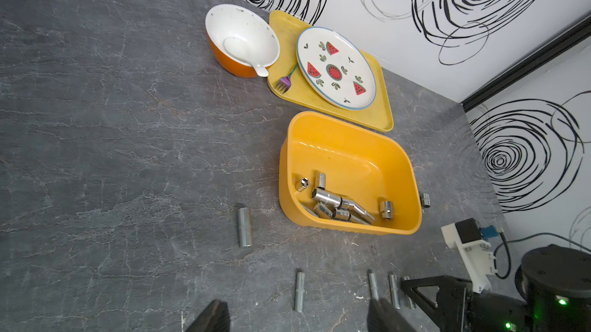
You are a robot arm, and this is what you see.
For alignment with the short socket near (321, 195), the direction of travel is right.
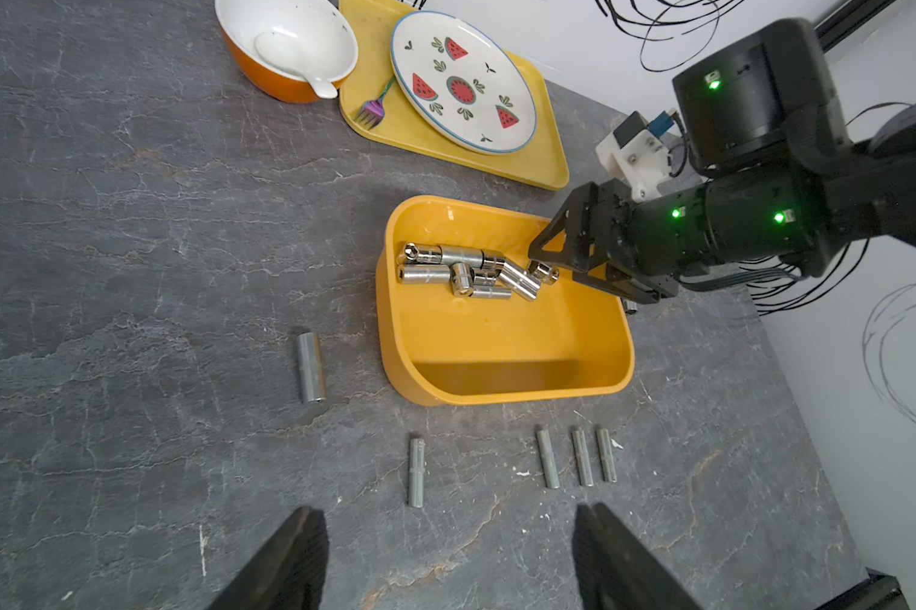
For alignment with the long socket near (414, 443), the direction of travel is left.
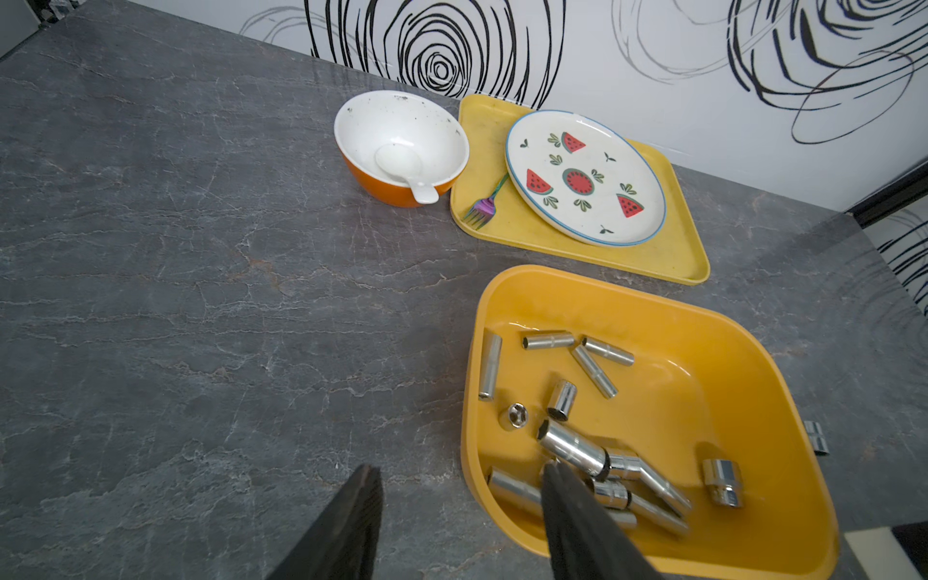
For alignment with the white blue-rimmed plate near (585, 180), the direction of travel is right.
